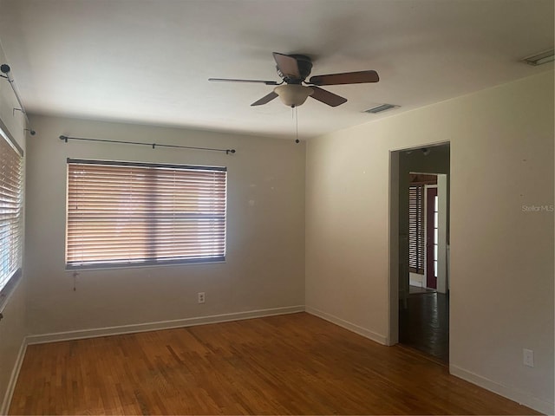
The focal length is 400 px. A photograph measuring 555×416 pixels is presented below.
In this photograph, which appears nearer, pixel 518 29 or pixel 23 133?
pixel 518 29

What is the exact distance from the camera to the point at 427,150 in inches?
222

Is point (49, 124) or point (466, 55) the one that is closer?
point (466, 55)

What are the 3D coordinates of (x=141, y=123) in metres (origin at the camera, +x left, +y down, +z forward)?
(1.55, -0.96, 4.61)

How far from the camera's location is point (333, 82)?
2482 millimetres

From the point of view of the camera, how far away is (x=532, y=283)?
2.92 m

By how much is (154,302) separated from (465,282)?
3.35 m

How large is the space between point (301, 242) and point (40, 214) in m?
3.19

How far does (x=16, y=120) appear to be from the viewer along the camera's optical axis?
131 inches

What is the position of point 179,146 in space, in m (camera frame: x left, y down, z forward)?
(1.18, -0.75, 4.89)

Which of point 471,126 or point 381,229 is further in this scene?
point 381,229

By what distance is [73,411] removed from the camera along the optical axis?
2.82 m

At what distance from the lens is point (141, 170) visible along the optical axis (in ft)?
15.4

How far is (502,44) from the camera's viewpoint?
2.40 meters

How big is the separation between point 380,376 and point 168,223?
2.88 meters

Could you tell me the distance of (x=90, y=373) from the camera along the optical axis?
3.47 metres

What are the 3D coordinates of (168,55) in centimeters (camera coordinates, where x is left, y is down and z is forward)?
(70, -98, 260)

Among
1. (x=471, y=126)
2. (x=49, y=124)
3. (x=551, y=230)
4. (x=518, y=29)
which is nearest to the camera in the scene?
(x=518, y=29)

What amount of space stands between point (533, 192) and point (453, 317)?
1.25 m

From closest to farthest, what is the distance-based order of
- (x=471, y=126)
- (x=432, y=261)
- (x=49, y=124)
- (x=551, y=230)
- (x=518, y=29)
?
(x=518, y=29), (x=551, y=230), (x=471, y=126), (x=49, y=124), (x=432, y=261)

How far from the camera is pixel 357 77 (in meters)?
2.42

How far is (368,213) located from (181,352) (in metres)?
2.46

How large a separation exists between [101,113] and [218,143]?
144cm
